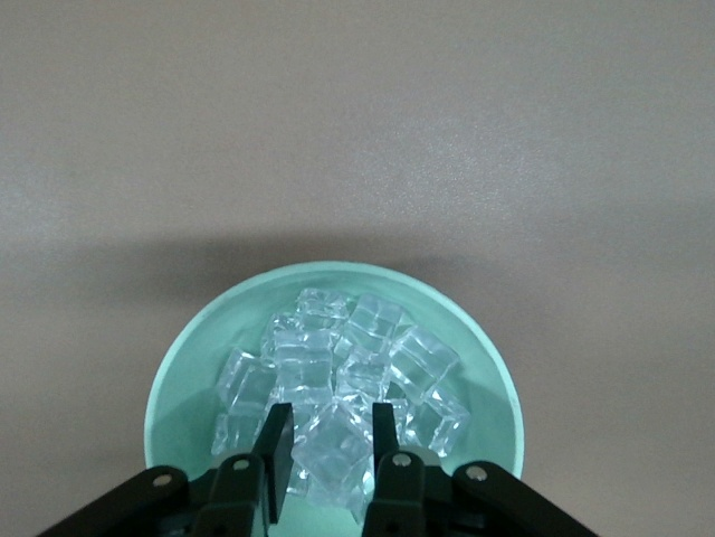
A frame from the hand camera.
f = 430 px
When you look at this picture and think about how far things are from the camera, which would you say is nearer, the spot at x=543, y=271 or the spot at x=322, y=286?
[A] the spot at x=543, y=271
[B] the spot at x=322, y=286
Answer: [B] the spot at x=322, y=286
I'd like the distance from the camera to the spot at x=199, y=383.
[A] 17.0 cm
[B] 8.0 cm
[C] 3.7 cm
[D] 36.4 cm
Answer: [A] 17.0 cm
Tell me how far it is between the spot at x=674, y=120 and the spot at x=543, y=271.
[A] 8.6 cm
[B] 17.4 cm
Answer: [A] 8.6 cm
